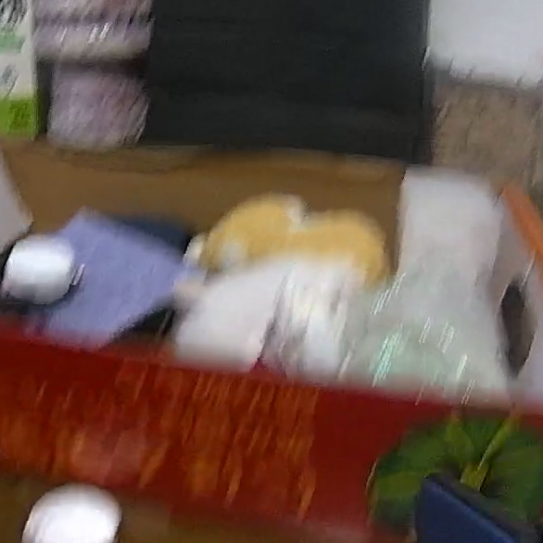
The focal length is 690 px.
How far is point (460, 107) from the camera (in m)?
0.56
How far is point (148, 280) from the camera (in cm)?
32.8
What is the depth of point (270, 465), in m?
0.21
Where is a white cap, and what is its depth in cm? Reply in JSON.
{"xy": [41, 262], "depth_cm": 30.3}
